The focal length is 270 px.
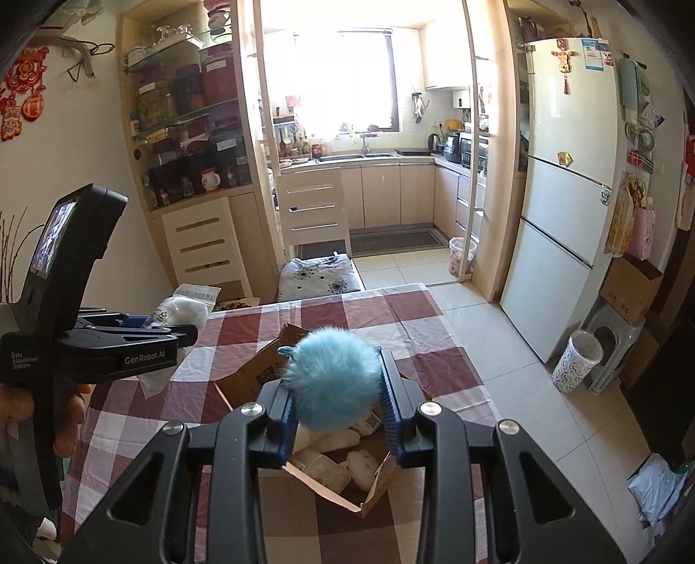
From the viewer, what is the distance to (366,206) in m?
2.521

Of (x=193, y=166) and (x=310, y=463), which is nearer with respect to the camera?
(x=310, y=463)

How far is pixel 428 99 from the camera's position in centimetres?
228.8

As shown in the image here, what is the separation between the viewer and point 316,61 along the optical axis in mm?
2053

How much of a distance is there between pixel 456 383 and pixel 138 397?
2.224 ft

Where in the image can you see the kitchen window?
[343,83]

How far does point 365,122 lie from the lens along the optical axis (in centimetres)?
252.0

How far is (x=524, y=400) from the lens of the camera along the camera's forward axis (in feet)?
3.398

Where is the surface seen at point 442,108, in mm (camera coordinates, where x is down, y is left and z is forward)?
(-2040, -1138, 2328)

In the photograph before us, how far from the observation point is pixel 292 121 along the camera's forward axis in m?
2.336

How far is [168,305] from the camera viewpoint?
198 millimetres

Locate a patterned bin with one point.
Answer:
(580, 360)

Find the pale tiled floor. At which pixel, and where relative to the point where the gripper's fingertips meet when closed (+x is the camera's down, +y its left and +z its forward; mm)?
[491, 330], offset (214, -929, 1328)

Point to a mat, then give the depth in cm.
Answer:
(391, 241), 249.8 cm

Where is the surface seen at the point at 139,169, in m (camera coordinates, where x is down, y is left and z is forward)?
(-0.610, 1.020, 0.957)

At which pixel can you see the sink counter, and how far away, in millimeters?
(361, 159), 2304 millimeters

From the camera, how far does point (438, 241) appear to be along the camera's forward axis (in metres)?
2.452

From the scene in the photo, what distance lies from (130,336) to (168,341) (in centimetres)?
2.5

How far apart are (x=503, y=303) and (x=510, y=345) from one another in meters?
0.332

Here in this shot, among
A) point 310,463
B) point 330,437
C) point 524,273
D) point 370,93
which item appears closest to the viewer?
point 310,463

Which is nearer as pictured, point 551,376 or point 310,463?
point 310,463

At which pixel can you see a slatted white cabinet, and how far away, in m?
(204, 247), 1.121 m

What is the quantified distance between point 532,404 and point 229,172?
1.859m
